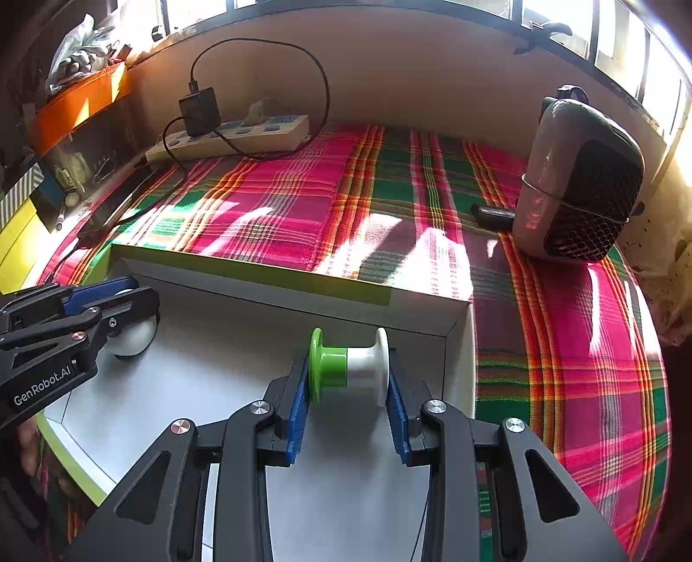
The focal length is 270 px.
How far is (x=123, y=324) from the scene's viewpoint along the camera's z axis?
107mm

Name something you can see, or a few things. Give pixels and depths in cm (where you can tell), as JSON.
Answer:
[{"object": "small heater", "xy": [580, 182]}, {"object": "plaid cloth", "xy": [281, 199], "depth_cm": 21.7}]

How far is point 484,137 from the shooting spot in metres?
0.31

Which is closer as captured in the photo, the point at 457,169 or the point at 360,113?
the point at 457,169

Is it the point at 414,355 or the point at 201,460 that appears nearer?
the point at 201,460

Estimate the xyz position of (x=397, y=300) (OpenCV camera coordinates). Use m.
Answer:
(0.024, 0.005, 0.119)

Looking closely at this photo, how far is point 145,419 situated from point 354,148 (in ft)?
1.05

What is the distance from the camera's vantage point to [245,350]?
13.3cm

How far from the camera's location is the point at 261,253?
0.579 ft

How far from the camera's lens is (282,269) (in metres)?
0.12

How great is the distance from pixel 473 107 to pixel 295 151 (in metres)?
0.26

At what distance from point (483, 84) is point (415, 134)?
0.13m

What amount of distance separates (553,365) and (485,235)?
0.376 feet

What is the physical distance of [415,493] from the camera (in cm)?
9.1

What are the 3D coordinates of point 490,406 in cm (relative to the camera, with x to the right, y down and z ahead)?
(7.6, 6.0, 11.4)

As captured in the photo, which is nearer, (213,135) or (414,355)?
(414,355)

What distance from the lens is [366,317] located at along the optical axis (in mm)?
135

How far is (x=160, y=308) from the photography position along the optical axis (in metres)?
0.15
